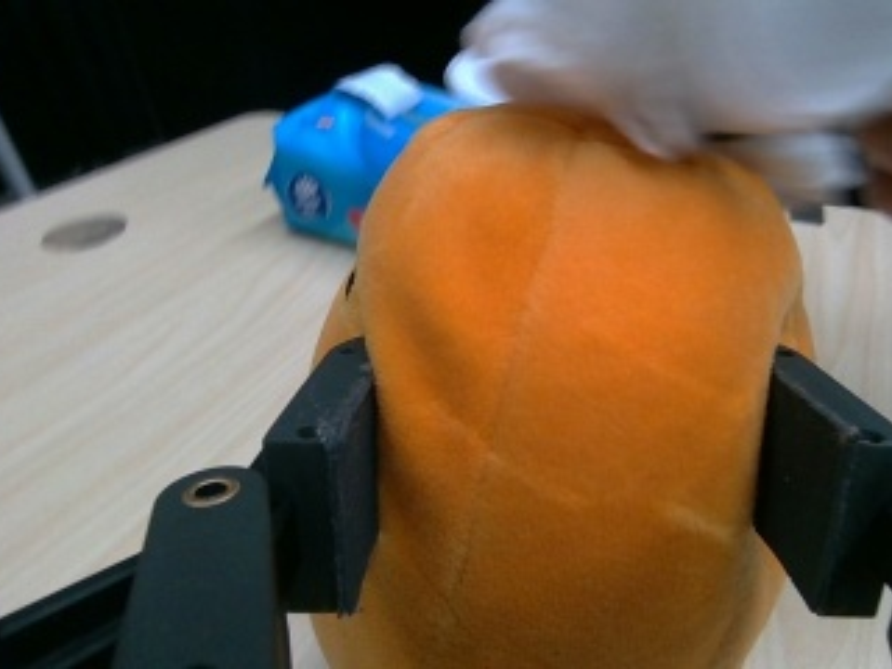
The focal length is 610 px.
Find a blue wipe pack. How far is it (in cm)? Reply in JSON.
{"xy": [341, 135], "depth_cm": 34.9}
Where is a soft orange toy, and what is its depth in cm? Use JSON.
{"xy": [572, 308], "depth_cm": 7.8}
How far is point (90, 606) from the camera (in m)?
0.061
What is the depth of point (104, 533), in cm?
21.2
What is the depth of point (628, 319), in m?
0.077
